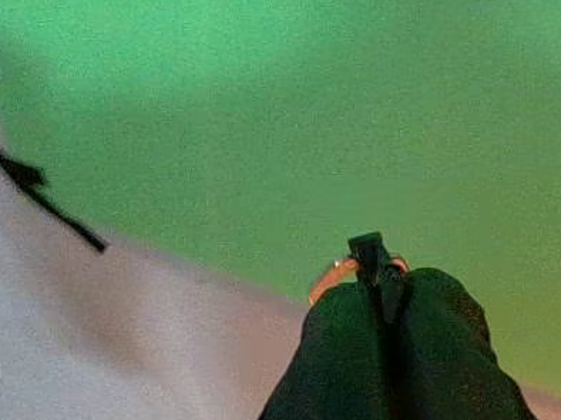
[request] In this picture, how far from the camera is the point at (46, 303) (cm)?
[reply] 50.2
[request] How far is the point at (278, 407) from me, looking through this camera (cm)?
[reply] 6.6
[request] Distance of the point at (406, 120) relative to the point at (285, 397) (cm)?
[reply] 20.1
